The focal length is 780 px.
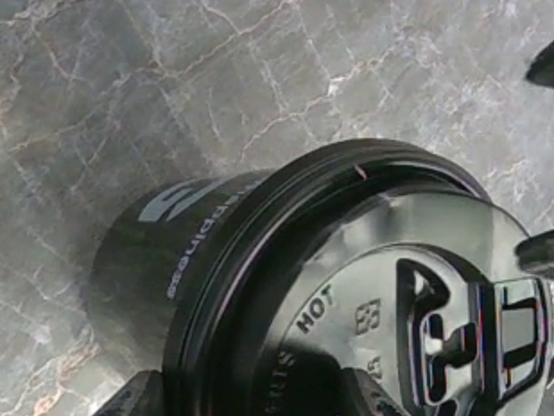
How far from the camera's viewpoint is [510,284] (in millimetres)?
162

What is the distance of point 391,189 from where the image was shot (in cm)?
14.8

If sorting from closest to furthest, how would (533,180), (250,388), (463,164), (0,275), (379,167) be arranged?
(250,388) → (379,167) → (0,275) → (463,164) → (533,180)

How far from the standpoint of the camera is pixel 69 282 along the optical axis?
0.220 m

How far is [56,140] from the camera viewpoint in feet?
0.702

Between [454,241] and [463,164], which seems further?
[463,164]

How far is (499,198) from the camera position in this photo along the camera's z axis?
31.2 centimetres

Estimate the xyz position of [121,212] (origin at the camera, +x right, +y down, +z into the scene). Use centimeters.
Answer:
(-4.5, 0.2, 22.5)

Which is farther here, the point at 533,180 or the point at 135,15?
the point at 533,180

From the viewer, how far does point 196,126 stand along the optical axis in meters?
0.237

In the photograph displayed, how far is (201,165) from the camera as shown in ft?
0.784

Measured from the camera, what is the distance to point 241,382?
0.131m

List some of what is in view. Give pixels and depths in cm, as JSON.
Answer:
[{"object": "lid", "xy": [384, 345], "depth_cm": 15.2}]

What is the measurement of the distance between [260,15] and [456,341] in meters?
0.128

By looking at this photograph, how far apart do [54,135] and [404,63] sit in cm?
12.7

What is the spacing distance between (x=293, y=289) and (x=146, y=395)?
0.101ft

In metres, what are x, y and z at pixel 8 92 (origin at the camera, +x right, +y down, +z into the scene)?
(-0.071, -0.030, 0.206)

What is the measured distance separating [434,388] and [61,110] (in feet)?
0.408
